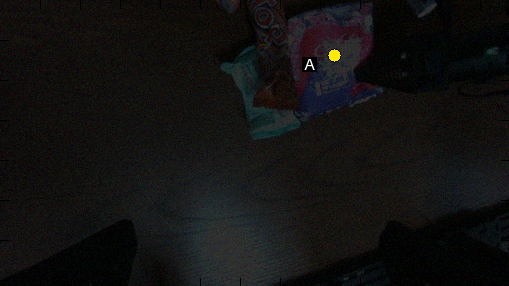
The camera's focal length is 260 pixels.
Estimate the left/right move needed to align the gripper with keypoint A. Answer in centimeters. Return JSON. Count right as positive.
{"right_cm": 9.4}
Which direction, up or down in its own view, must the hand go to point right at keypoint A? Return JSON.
{"answer": "up"}
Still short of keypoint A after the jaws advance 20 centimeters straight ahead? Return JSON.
{"answer": true}
